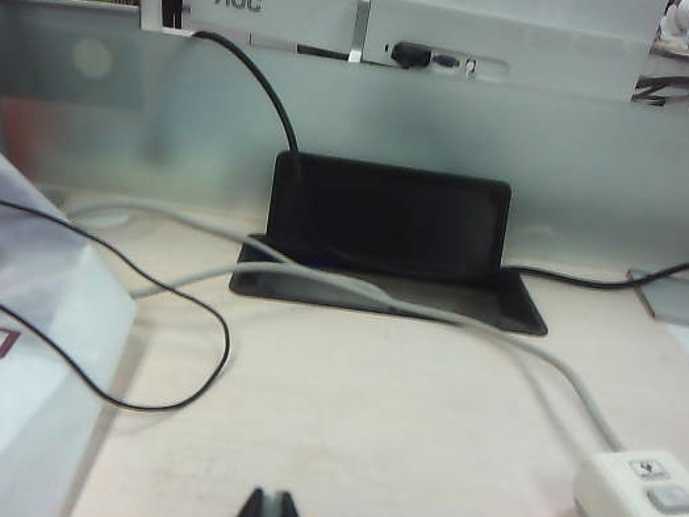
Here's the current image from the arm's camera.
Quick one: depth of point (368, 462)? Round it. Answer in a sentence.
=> The camera is separated from point (368, 462) by 34 centimetres.
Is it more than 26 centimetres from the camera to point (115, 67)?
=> yes
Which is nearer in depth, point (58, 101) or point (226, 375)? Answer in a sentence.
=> Of point (226, 375) and point (58, 101), the one nearer the lens is point (226, 375).
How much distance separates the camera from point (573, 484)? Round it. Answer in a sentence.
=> From the viewpoint of this photo, point (573, 484) is 33 centimetres away.
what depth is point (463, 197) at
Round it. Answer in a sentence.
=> The distance between the lens and point (463, 197) is 57 centimetres.
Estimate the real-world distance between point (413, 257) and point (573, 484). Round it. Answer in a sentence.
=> A straight line from point (413, 257) to point (573, 484) would be 27 centimetres long.
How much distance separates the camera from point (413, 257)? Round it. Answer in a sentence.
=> From the viewpoint of this photo, point (413, 257) is 57 centimetres away.
